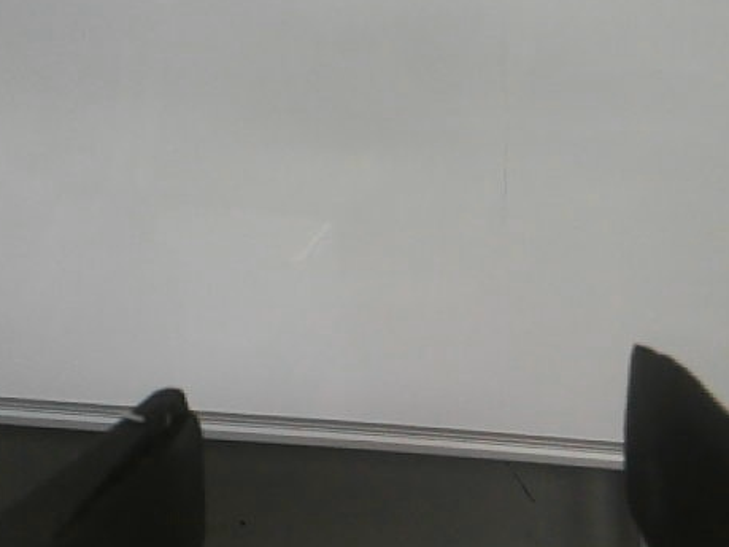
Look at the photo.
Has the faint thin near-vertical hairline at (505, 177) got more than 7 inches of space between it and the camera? Yes
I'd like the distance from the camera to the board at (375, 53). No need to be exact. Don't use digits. Twelve inches
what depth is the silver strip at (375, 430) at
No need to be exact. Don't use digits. Seventeen inches
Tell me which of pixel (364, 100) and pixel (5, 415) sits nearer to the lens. Pixel (364, 100)
